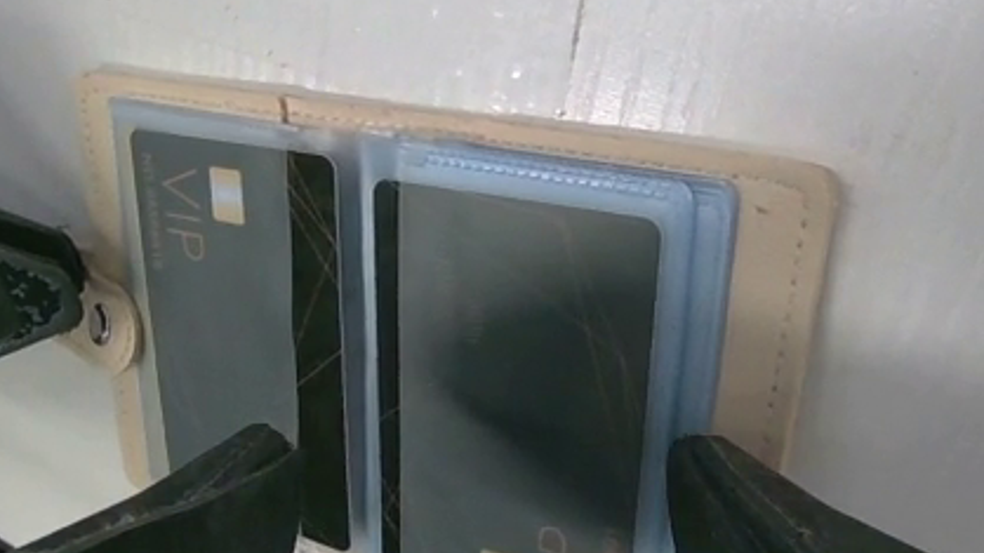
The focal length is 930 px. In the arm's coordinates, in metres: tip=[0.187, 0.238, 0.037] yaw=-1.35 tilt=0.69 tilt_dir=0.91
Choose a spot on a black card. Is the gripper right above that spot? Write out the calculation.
Black card: at (516, 304)
Where the gripper would land: (535, 402)
Offset right in the picture: about -0.004 m
Offset up in the picture: about 0.017 m
Picture right, in the arm's axes = (cos(yaw), sin(yaw)) = (cos(-1.35), sin(-1.35)) = (0.219, -0.976)
Picture up, in the arm's axes = (-sin(yaw), cos(yaw)) = (0.976, 0.219)
Move = offset right * picture right + offset up * picture up = -0.004 * (0.219, -0.976) + 0.017 * (0.976, 0.219) = (0.016, 0.008) m
New position = tip + move = (0.187, 0.238) + (0.016, 0.008) = (0.203, 0.246) m
Length of the move = sqrt(0.016^2 + 0.008^2) = 0.018 m
Lined up (within 0.02 m)? 0.018 < 0.02, so yes
